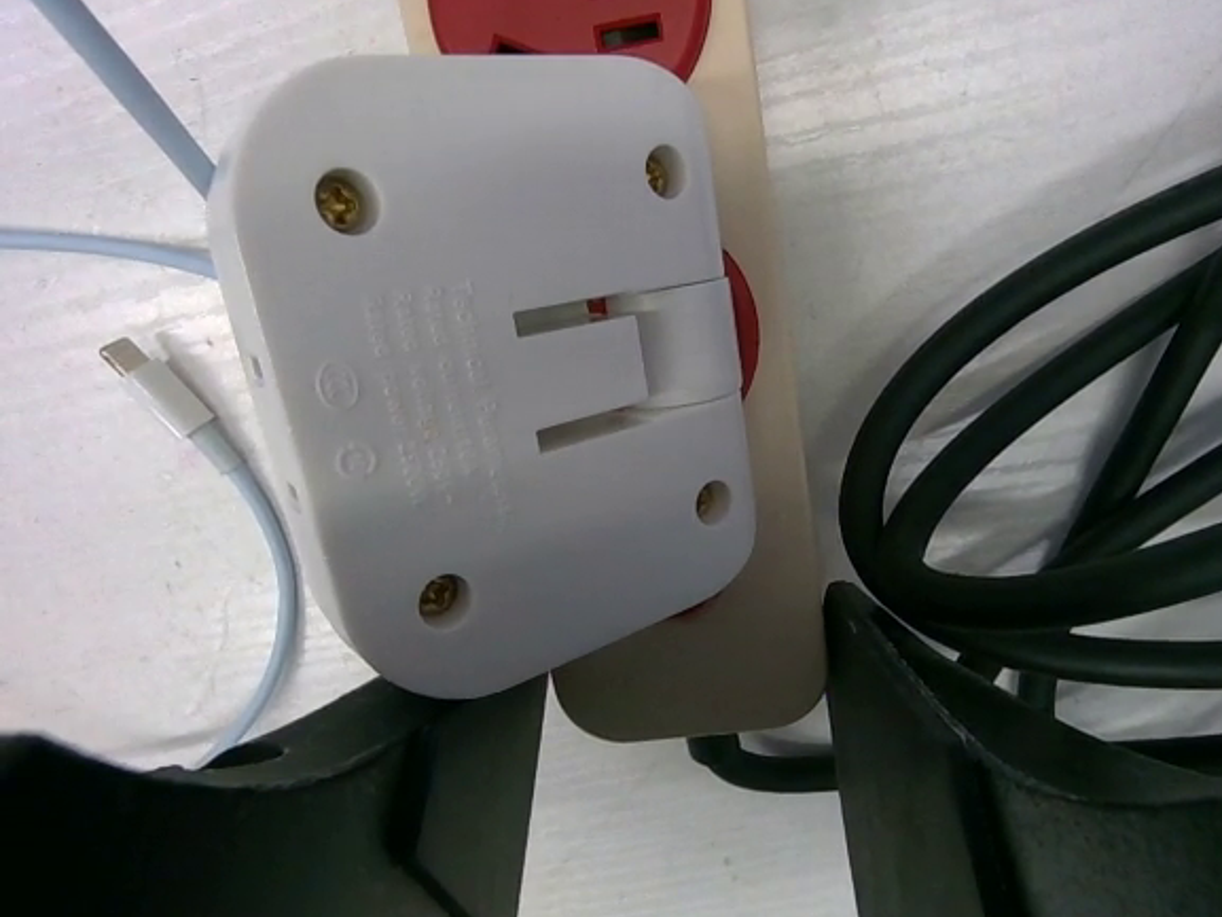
please estimate depth for the white charger
Use centimeters. Reply in plain English.
Its depth is about 7.9 cm.
please estimate depth for the beige power strip
Use centimeters. Reply in plain English.
Its depth is about 12.7 cm.
Determine the physical width of the white charger. Use centimeters. Reply in plain English.
5.4 cm wide.
